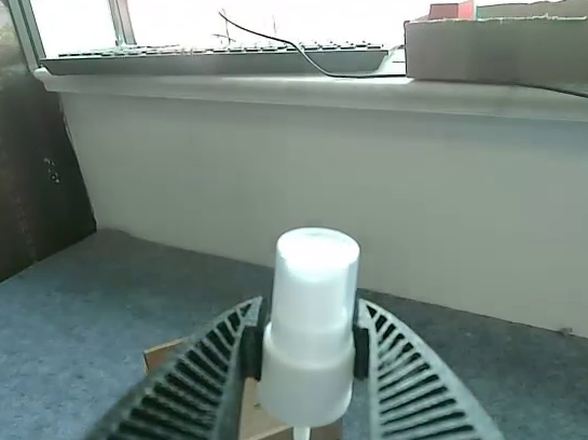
The camera is separated from pixel (x=119, y=383) by 52 centimeters.
Straight-line distance, pixel (x=301, y=367) to pixel (x=119, y=383): 46 centimeters.
From the viewpoint of this photo, pixel (x=40, y=37) is 72 centimeters away.
Of the two, pixel (x=301, y=367) and pixel (x=484, y=191), the one nearest the camera is pixel (x=301, y=367).
The scene depth at pixel (x=380, y=215) is 57 centimeters.
